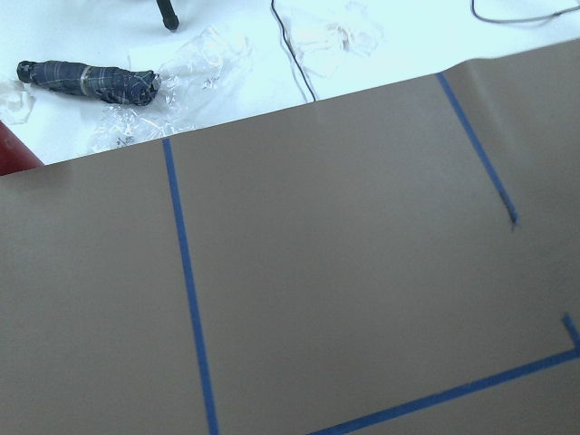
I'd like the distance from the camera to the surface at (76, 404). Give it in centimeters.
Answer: roughly 41.9 cm
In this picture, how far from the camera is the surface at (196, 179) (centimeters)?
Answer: roughly 55.2 cm
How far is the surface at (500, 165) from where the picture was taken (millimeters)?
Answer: roughly 584 mm
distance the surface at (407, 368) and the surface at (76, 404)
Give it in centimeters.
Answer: roughly 34.8 cm
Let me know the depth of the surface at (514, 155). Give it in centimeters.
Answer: roughly 58.0 cm
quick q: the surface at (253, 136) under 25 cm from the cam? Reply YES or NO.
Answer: NO
